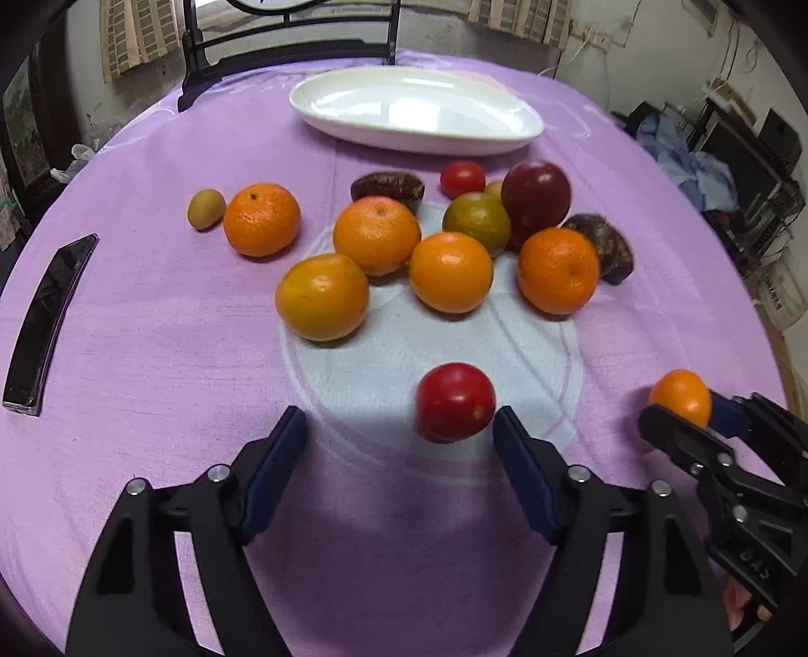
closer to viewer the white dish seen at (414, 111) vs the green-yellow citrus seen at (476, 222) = green-yellow citrus
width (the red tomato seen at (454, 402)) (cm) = 2.9
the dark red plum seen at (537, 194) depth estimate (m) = 0.134
